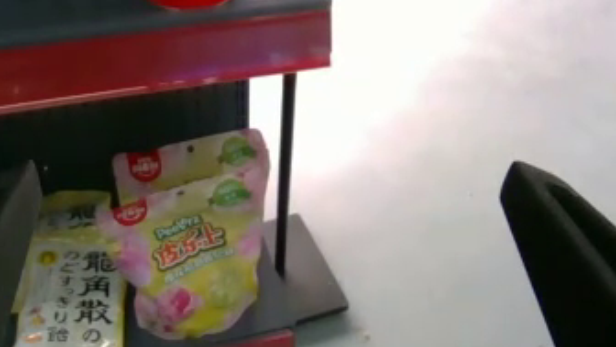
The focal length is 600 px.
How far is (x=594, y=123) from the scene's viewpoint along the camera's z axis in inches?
77.29

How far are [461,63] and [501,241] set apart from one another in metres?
0.751

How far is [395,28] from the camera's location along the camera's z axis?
2198 mm

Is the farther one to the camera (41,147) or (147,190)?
(41,147)

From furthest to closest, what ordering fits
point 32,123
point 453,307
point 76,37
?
1. point 453,307
2. point 32,123
3. point 76,37

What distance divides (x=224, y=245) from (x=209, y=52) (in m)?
0.283

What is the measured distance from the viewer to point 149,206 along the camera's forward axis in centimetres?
58.9

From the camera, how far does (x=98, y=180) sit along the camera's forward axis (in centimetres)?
84.6

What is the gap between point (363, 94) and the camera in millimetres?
1922

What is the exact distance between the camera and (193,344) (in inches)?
27.10

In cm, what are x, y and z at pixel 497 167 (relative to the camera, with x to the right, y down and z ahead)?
(51.7, -1.0, 176.1)

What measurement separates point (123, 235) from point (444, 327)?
94.7cm

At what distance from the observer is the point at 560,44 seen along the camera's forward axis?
7.323ft

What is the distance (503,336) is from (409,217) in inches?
14.31

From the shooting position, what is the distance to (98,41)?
386 mm

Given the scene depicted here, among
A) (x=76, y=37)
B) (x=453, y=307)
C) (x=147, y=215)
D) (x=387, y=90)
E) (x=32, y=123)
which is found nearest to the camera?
(x=76, y=37)

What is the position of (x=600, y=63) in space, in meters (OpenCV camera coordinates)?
(0.961, -0.360, 2.190)

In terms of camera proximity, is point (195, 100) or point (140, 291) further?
point (195, 100)

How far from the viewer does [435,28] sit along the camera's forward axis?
2.223m

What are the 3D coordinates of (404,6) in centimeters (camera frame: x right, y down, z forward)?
(34.3, -60.0, 230.2)

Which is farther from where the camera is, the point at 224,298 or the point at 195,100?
the point at 195,100

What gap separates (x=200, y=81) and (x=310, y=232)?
3.627ft

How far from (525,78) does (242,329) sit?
1.646m
